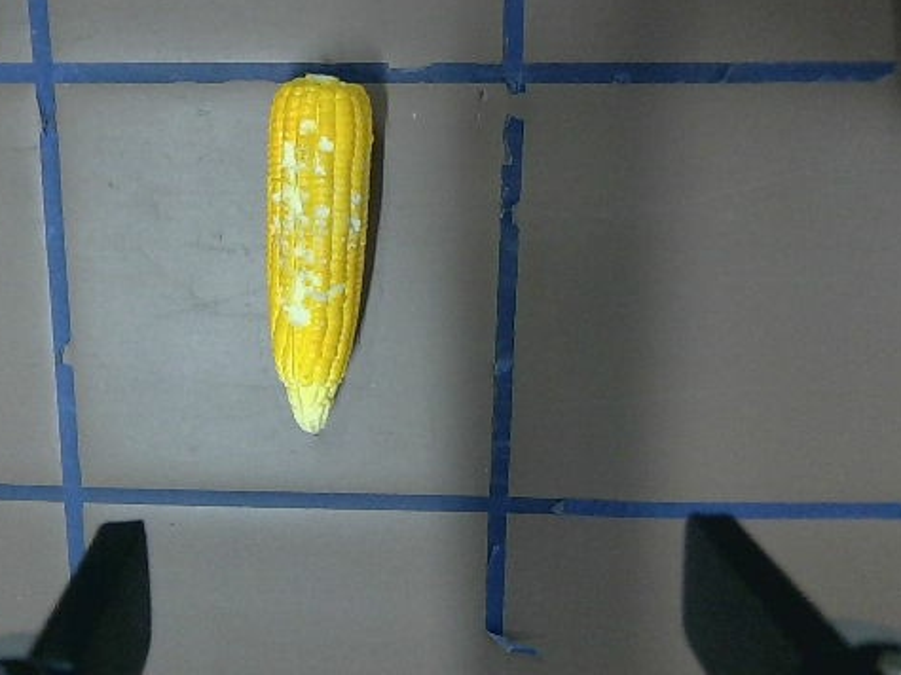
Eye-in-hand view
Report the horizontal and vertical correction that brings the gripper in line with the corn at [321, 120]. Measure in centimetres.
left 2.1 cm, up 7.8 cm

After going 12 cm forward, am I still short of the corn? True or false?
true

